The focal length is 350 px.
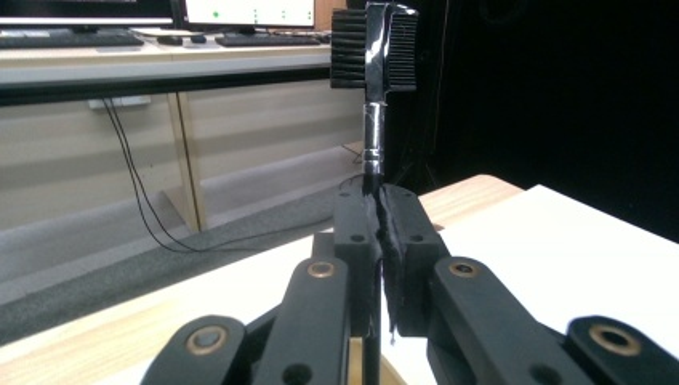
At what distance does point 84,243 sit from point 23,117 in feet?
1.603

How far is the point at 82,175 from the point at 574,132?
1.531 m

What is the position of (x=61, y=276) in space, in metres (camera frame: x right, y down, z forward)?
(-0.985, 0.297, 1.218)

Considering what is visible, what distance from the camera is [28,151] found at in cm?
99.2

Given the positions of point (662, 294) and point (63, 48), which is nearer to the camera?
point (662, 294)

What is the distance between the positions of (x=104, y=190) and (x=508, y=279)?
4.124 ft

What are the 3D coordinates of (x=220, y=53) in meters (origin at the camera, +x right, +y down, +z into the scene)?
(-0.421, -0.486, 1.214)

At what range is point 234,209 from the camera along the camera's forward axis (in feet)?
5.354

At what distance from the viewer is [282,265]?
41.5cm

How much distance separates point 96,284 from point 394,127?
49.36 inches

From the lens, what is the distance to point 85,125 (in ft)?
3.458

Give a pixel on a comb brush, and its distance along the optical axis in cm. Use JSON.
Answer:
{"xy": [373, 48], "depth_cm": 10.5}

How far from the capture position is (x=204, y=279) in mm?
386

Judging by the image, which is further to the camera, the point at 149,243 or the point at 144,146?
the point at 149,243

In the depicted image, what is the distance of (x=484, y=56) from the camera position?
1.255 metres

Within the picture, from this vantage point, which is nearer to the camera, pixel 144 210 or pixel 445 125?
pixel 144 210

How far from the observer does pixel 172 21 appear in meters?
1.511

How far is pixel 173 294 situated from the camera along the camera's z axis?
0.366 meters
